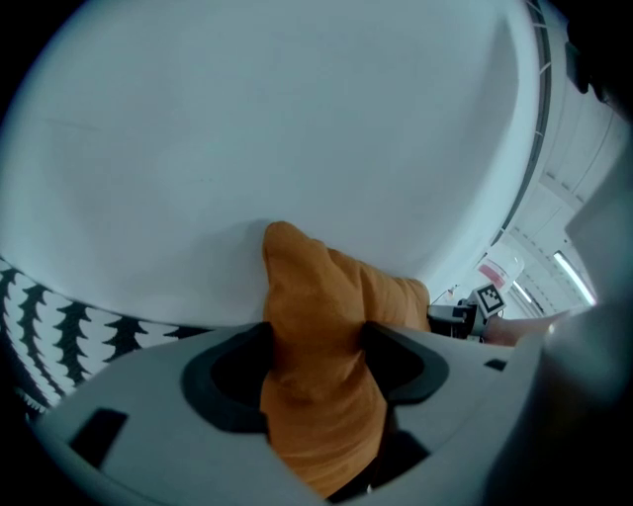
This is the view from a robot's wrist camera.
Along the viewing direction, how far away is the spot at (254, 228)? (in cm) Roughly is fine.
9 cm
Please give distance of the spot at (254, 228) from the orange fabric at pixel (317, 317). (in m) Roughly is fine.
0.06 m
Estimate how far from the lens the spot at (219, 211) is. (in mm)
70 mm
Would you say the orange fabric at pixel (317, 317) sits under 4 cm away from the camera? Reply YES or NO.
NO
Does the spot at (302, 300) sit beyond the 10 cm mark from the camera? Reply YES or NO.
NO
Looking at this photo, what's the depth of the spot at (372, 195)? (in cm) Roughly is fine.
11 cm
